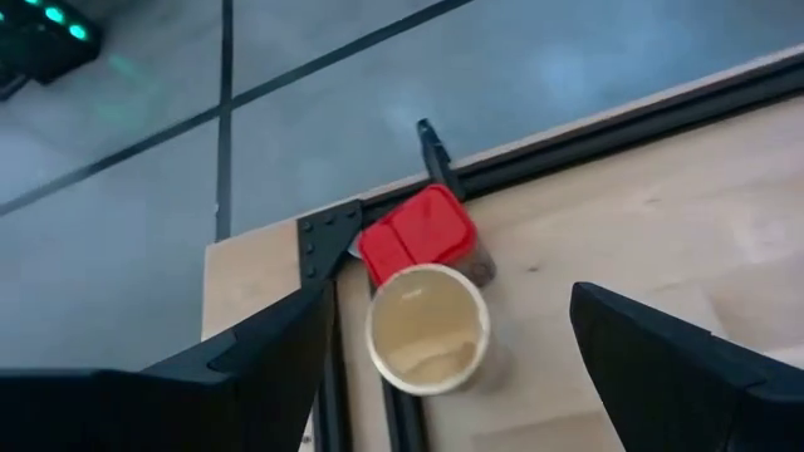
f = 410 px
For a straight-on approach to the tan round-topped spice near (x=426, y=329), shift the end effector 0cm left and 5cm down.
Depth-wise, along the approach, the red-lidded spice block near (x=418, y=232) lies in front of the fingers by 12cm.
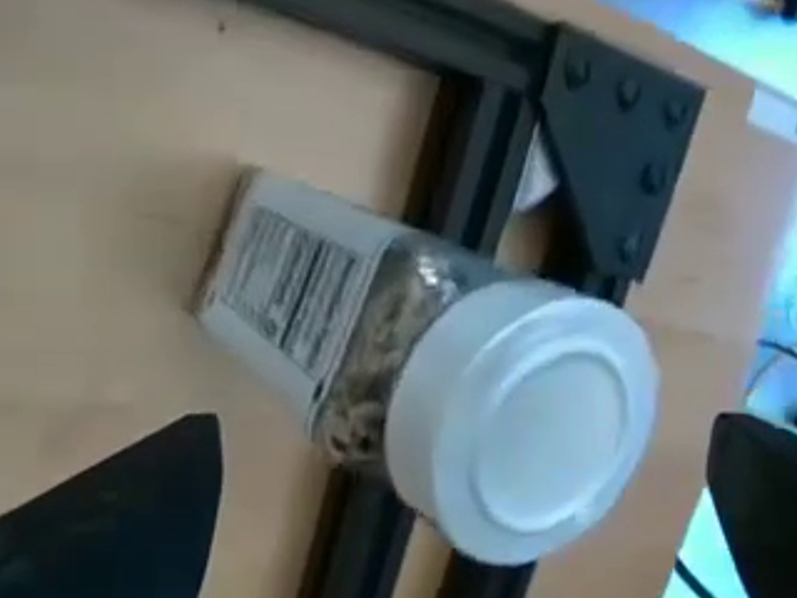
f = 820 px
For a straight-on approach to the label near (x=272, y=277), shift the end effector 4cm left and 0cm up.
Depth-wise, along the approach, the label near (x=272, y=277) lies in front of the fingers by 8cm.
